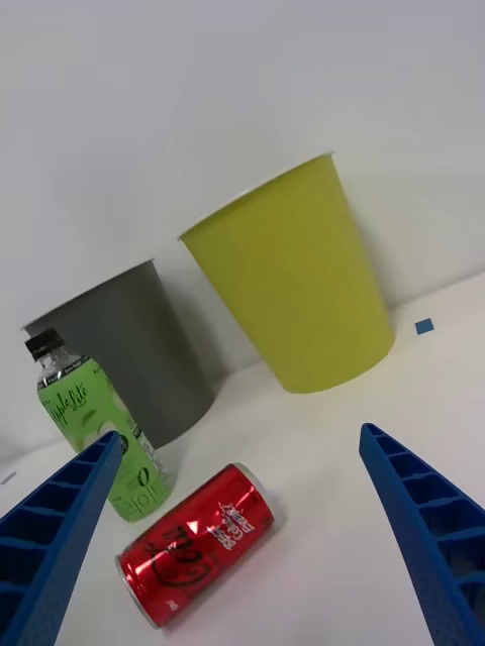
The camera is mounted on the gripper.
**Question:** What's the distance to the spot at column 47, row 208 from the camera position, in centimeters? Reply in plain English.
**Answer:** In camera coordinates, the spot at column 47, row 208 has a depth of 66.0 centimeters.

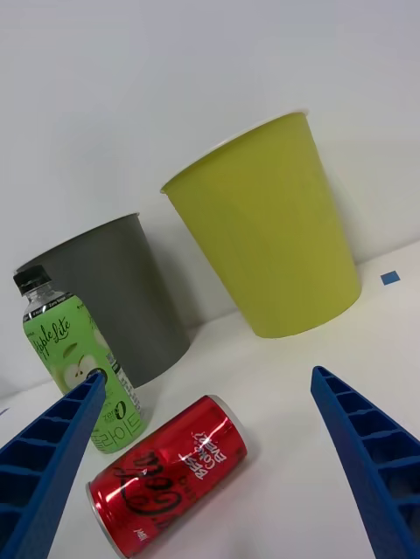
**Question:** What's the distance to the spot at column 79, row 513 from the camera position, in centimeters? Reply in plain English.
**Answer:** In camera coordinates, the spot at column 79, row 513 has a depth of 28.5 centimeters.

